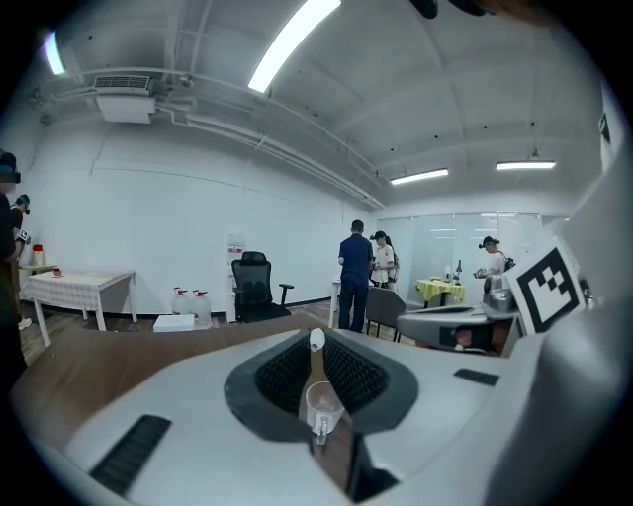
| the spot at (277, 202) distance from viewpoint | 9.2 ft. |
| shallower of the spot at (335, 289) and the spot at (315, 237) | The spot at (335, 289). |
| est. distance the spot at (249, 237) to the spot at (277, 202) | 3.0 ft. |
